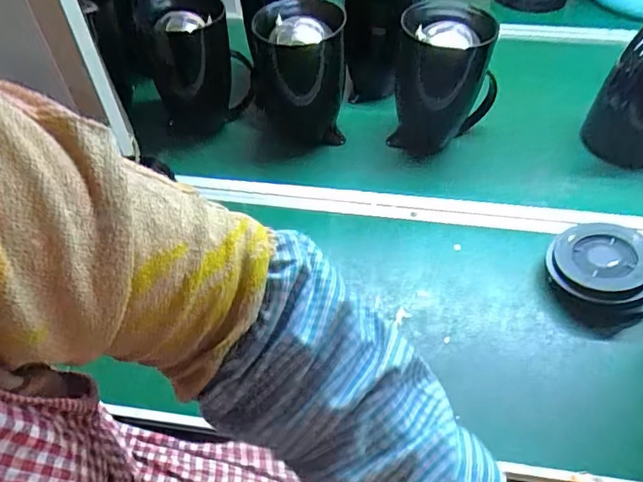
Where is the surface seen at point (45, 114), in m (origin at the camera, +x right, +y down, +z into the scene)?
(-0.124, -0.056, 0.228)

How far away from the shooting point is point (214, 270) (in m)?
0.26

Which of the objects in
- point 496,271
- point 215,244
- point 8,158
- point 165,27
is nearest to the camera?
point 8,158

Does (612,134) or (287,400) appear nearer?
(287,400)

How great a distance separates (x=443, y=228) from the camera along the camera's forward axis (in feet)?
2.30

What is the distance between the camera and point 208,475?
41.0 cm

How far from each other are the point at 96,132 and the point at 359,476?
0.22 m

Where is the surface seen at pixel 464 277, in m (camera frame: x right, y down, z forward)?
(0.183, 0.048, 0.645)

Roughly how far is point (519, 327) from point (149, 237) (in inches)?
19.28

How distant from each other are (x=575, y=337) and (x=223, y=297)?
48.4cm

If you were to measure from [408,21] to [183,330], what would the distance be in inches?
23.41

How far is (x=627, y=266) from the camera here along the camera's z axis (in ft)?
1.93

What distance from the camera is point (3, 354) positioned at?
203 millimetres

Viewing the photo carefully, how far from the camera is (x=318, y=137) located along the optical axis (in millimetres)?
875

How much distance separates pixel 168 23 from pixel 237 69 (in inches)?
4.75

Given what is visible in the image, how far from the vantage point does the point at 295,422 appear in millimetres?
275

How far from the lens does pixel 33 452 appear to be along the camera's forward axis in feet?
0.72

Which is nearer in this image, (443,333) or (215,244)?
(215,244)

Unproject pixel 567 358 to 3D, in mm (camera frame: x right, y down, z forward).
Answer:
(283, 136, 572)

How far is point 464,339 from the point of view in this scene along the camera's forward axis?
1.929 ft

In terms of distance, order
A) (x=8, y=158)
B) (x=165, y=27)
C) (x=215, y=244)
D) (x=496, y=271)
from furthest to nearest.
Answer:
(x=165, y=27) → (x=496, y=271) → (x=215, y=244) → (x=8, y=158)

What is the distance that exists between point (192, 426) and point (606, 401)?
17.84 inches

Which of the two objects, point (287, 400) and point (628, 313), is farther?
point (628, 313)
